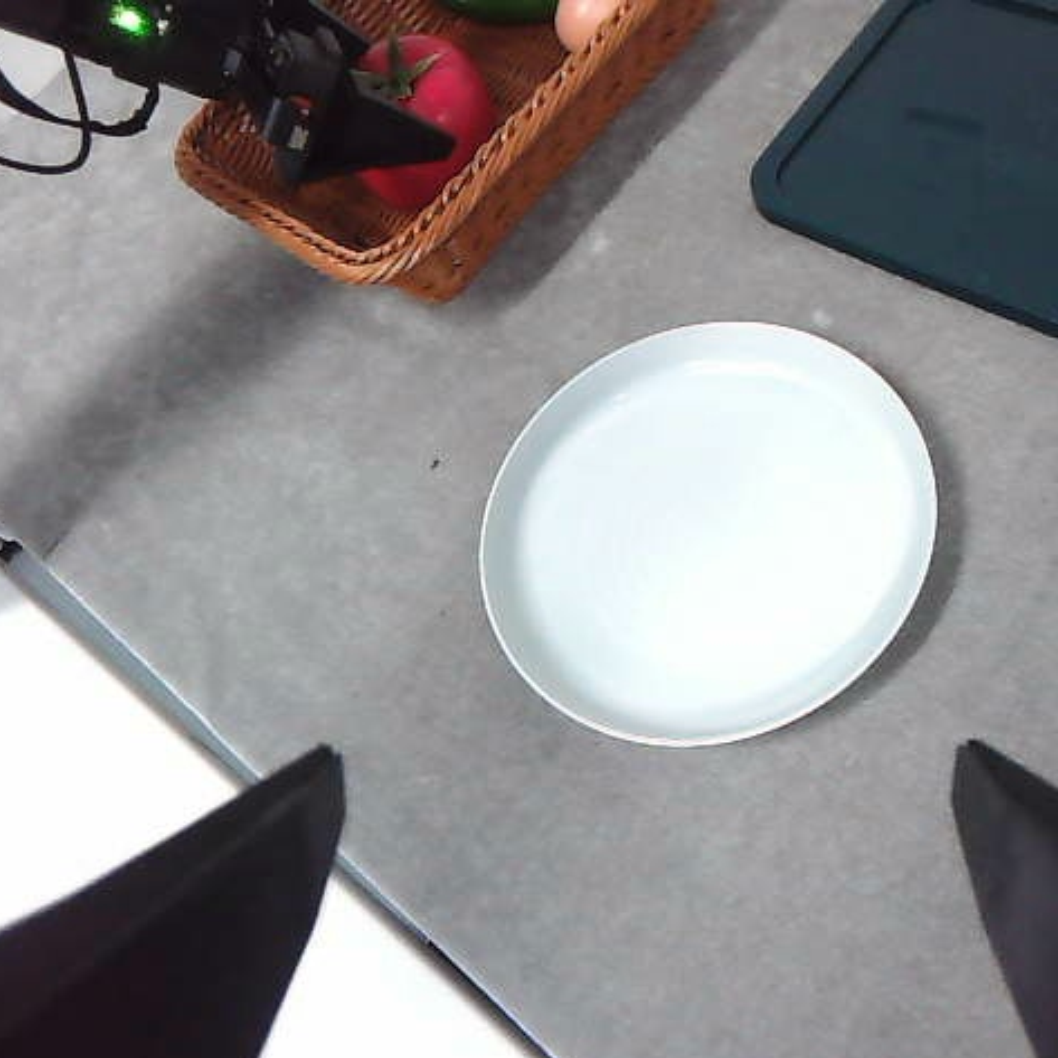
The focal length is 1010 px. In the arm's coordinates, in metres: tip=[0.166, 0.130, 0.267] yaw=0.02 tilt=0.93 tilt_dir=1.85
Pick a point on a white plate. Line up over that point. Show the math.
White plate: pixel (707, 526)
Going straight down, the gripper lands at: (889, 988)
Offset right in the picture ≈ -0.052 m
Offset up in the picture ≈ 0.172 m
Picture right, in the arm's axes = (cos(yaw), sin(yaw)) = (cos(0.02), sin(0.02)) = (1.000, 0.020)
Picture up, in the arm's axes = (-sin(yaw), cos(yaw)) = (-0.020, 1.000)
Move = offset right * picture right + offset up * picture up = -0.052 * (1.000, 0.020) + 0.172 * (-0.020, 1.000) = (-0.055, 0.171) m
Target = tip + move = (0.166, 0.130) + (-0.055, 0.171) = (0.111, 0.301) m
Distance to move = sqrt((-0.055)^2 + 0.171^2) = 0.180 m
Lined up before moving (within 0.02 m)? 0.180 >= 0.02, so no
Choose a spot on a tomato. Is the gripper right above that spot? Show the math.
Tomato: pixel (435, 79)
Going straight down, the gripper lands at: (889, 988)
Offset right in the picture ≈ -0.156 m
Offset up in the picture ≈ 0.384 m
Picture right, in the arm's axes = (cos(yaw), sin(yaw)) = (cos(0.02), sin(0.02)) = (1.000, 0.020)
Picture up, in the arm's axes = (-sin(yaw), cos(yaw)) = (-0.020, 1.000)
Move = offset right * picture right + offset up * picture up = -0.156 * (1.000, 0.020) + 0.384 * (-0.020, 1.000) = (-0.164, 0.381) m
Target = tip + move = (0.166, 0.130) + (-0.164, 0.381) = (0.002, 0.511) m
Distance to move = sqrt((-0.164)^2 + 0.381^2) = 0.415 m
Lined up (within 0.02 m)? 0.415 >= 0.02, so no
